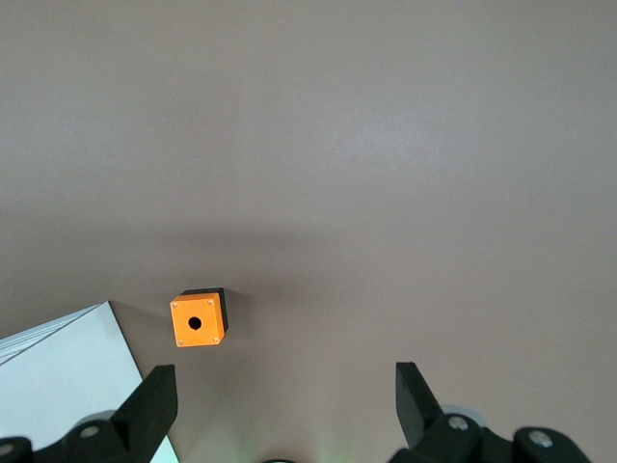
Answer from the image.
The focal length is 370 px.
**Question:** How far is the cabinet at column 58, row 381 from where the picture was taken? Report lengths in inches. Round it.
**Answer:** 20 in

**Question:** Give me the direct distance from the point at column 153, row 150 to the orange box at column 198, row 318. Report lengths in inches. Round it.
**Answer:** 11 in

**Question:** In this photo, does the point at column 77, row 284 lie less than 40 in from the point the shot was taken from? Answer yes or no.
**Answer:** yes

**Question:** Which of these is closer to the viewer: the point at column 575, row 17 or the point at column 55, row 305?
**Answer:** the point at column 575, row 17

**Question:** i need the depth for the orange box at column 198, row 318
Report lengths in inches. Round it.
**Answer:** 24 in

